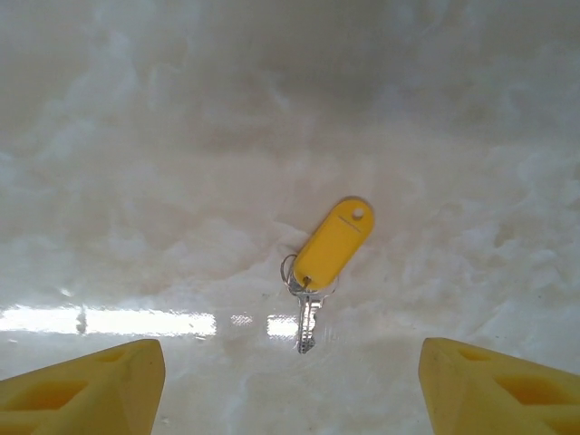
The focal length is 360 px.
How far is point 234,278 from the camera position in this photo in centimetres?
17.2

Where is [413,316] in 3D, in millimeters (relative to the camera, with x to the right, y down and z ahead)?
(65, 50, 188)

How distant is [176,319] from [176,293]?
0.047 ft

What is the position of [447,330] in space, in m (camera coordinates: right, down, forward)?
(0.085, 0.059, 0.193)

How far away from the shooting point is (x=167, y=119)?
150 millimetres

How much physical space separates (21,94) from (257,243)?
11.4cm

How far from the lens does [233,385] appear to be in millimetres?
187

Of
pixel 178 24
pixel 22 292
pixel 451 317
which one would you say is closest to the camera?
pixel 178 24

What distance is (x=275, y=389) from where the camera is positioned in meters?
0.191

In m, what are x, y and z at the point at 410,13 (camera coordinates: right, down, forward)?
(0.051, -0.088, 0.149)

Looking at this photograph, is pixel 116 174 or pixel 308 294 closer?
pixel 116 174

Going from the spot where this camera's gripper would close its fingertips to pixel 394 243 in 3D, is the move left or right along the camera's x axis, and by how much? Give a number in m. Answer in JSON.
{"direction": "right", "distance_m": 0.051}

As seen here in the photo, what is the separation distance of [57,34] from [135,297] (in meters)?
0.115

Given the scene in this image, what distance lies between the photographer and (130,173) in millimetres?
154

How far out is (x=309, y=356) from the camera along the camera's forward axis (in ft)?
0.615

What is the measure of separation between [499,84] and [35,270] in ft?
0.747

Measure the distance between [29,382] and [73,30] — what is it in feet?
0.430

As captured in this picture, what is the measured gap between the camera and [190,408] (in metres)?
0.188

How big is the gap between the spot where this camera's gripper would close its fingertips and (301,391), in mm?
115

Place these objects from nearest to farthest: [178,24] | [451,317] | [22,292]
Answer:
[178,24]
[22,292]
[451,317]

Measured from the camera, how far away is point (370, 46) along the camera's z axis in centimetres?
15.1

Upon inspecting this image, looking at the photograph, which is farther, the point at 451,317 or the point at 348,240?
the point at 451,317

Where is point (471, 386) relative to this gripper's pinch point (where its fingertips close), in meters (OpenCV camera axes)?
(0.035, -0.003, -0.025)

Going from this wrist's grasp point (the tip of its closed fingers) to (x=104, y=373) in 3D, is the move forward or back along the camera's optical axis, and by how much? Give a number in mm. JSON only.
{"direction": "back", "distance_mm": 22}

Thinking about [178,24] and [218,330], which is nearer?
[178,24]

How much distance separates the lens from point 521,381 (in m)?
0.070

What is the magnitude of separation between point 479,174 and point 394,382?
0.121 meters
